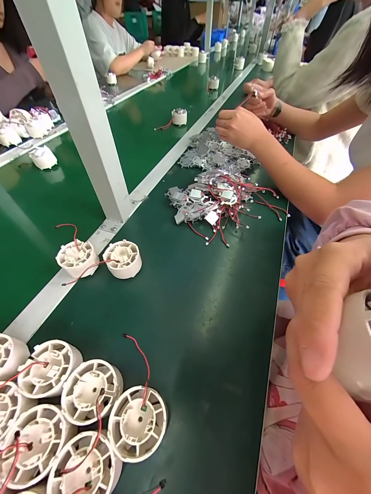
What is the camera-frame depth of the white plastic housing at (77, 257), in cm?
31.0
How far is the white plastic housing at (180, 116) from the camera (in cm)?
68.3
